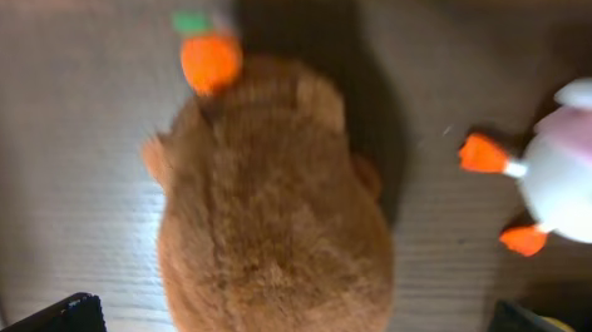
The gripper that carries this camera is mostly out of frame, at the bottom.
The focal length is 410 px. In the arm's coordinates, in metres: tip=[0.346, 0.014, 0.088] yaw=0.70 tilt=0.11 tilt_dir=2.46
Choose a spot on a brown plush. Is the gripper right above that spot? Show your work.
Brown plush: pixel (277, 254)
Spot straight below the gripper: (291, 279)
Offset right in the picture ≈ -0.004 m
Offset up in the picture ≈ 0.006 m
Picture right, in the arm's axes = (cos(yaw), sin(yaw)) = (cos(0.70), sin(0.70)) = (0.765, 0.644)
Picture up, in the arm's axes = (-sin(yaw), cos(yaw)) = (-0.644, 0.765)
Move = offset right · picture right + offset up · picture up = -0.004 · (0.765, 0.644) + 0.006 · (-0.644, 0.765) = (-0.007, 0.002) m
New position = tip + move = (0.346, 0.014) + (-0.007, 0.002) = (0.339, 0.016) m
Distance to move = √((-0.007)² + 0.002²) = 0.007 m
Lined up (within 0.02 m)? 0.007 < 0.02, so yes
